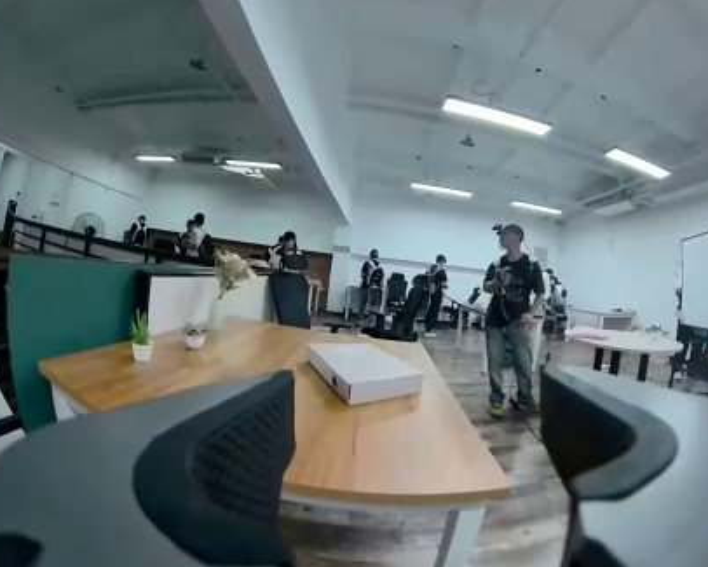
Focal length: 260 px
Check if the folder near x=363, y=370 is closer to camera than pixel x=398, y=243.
yes
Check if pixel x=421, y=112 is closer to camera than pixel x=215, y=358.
no
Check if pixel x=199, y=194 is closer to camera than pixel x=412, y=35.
no
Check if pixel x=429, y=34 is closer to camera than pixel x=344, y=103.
yes
